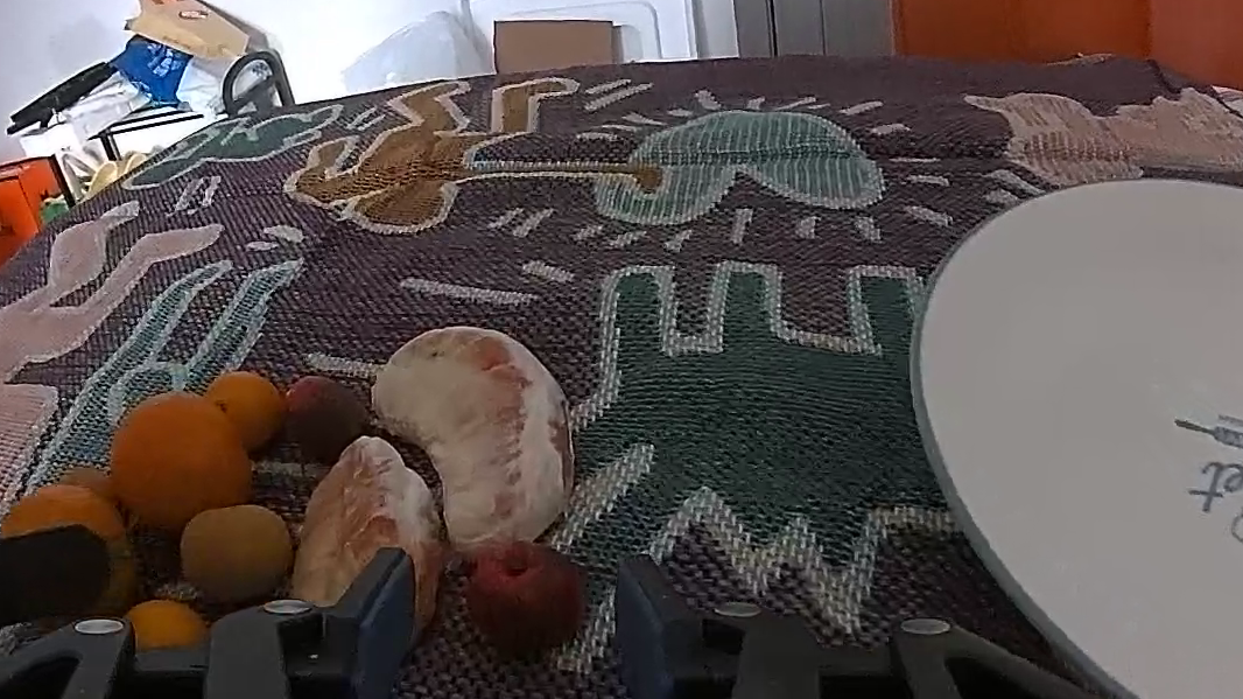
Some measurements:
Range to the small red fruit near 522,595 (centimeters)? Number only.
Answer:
17
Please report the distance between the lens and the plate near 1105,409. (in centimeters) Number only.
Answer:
19
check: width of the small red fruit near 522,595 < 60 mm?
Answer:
Yep.
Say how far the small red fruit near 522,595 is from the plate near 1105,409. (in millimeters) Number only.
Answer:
154
